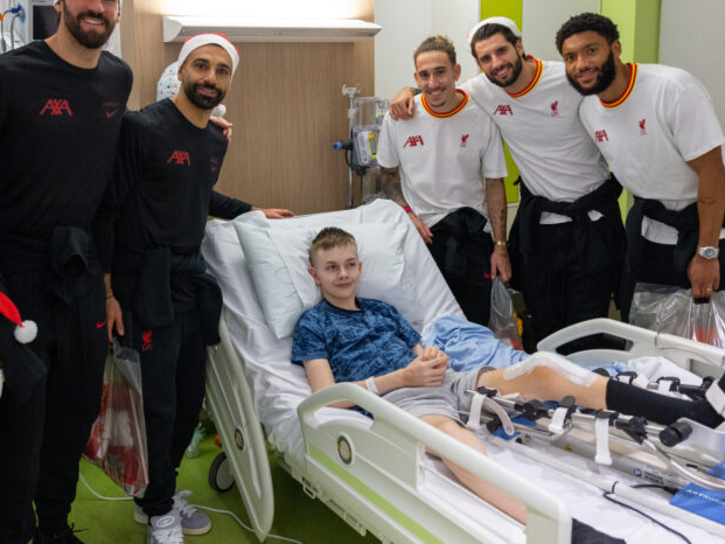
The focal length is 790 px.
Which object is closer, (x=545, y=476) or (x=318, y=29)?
(x=545, y=476)

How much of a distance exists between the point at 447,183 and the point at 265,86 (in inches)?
39.1

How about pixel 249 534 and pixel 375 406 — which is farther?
pixel 249 534

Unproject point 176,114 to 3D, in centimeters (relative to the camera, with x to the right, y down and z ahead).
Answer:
(-58, -49, 241)

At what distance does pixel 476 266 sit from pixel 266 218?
0.89 m

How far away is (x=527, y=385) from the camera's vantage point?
90.9 inches

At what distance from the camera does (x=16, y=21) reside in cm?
303

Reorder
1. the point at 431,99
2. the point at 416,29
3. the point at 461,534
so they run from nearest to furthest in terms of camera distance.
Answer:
the point at 461,534, the point at 431,99, the point at 416,29

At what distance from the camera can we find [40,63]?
2048 millimetres

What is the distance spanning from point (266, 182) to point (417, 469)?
204 centimetres

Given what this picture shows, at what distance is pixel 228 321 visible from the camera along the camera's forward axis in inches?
110

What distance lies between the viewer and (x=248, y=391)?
2507 mm

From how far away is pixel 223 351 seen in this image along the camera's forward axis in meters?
2.65

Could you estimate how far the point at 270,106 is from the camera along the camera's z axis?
359cm

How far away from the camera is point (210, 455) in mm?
3312

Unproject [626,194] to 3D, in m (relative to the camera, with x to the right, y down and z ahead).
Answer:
(1.60, -0.48, 4.91)

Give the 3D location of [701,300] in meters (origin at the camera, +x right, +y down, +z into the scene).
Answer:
(1.16, 0.10, 2.80)

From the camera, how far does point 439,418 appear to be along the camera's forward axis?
2290mm

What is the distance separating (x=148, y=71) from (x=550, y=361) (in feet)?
6.66

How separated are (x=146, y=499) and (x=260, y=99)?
1837 millimetres

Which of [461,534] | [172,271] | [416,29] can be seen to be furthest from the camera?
[416,29]

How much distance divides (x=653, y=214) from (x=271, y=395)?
4.92 ft

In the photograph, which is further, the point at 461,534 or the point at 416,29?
the point at 416,29
